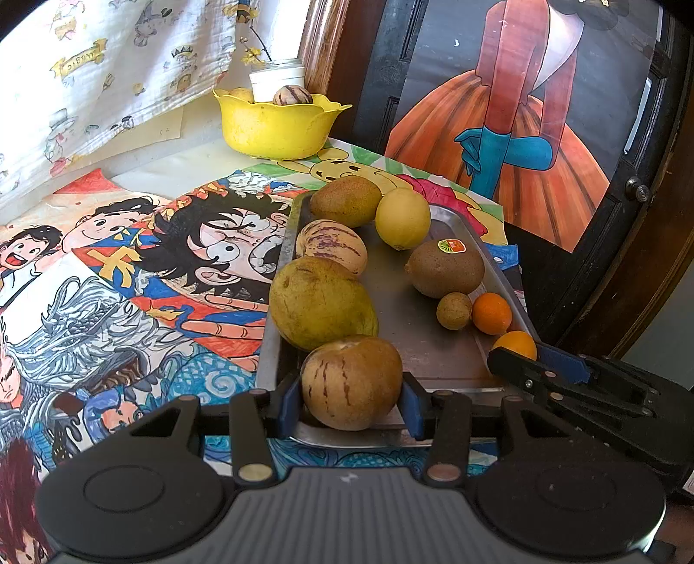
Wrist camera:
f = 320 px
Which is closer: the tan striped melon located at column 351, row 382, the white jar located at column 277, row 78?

the tan striped melon

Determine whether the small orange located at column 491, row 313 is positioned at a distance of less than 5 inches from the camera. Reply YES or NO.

NO

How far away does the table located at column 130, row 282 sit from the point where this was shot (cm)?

19.6 centimetres

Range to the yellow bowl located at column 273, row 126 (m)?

0.387 metres

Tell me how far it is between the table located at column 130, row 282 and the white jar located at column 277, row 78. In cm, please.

35.0 centimetres

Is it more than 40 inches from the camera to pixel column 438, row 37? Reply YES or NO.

NO

